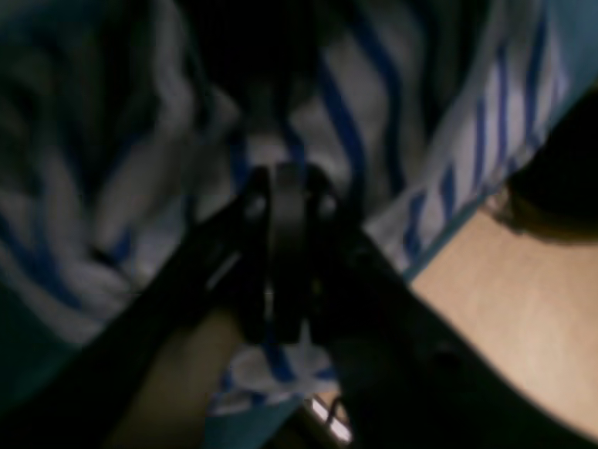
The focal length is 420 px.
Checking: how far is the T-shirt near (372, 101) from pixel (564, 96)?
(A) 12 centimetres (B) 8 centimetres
A
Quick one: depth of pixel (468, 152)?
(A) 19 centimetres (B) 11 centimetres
A
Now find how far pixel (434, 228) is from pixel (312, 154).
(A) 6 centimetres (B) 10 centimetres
A
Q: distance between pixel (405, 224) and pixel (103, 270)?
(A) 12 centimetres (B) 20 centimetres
A
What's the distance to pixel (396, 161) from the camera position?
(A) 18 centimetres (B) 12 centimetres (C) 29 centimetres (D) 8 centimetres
A
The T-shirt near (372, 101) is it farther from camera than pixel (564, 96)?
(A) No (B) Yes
A
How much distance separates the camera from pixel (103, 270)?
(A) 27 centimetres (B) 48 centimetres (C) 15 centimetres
C
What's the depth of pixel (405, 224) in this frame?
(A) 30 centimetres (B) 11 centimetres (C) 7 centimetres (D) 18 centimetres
D
